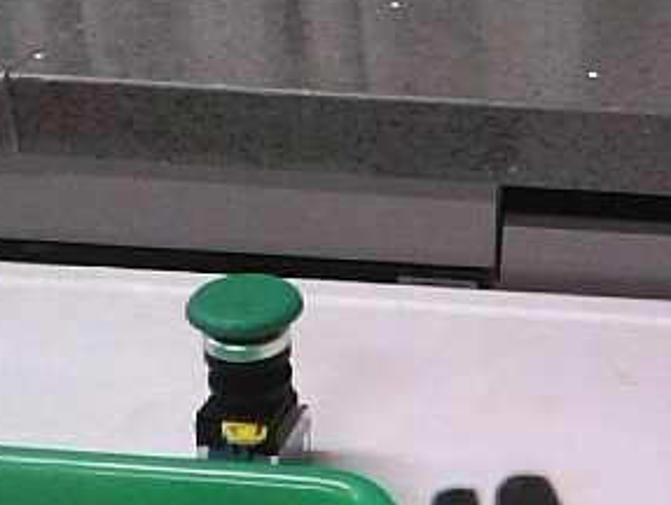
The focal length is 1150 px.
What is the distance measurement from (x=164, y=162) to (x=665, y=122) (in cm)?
23.0

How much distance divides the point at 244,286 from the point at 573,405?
150 mm

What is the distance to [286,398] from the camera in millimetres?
400

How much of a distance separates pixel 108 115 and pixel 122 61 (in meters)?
0.035

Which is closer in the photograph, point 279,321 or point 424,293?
point 279,321

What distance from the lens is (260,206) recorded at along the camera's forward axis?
0.566m

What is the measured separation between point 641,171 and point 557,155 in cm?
3.8

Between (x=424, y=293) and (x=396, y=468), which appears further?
(x=424, y=293)

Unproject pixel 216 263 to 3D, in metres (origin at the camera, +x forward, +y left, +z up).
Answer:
(0.585, 0.059, -0.005)

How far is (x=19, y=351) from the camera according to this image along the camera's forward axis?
0.518 m

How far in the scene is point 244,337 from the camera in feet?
1.241

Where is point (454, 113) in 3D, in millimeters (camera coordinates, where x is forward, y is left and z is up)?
(508, -53, 62)

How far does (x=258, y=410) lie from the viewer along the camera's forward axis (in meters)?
0.392

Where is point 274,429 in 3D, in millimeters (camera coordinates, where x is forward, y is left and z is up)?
(394, 20, -59)

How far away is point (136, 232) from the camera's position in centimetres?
58.9

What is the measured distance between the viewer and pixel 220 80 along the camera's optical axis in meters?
0.537

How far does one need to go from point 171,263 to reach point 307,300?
0.265ft

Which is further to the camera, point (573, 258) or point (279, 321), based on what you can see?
point (573, 258)

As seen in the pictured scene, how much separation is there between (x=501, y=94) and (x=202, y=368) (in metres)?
0.178

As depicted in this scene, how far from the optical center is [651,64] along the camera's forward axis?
553 millimetres

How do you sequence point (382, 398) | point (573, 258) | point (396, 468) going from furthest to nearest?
point (573, 258)
point (382, 398)
point (396, 468)

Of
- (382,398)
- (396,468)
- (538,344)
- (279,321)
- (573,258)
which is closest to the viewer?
(279,321)

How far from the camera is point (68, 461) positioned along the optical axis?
0.397 metres
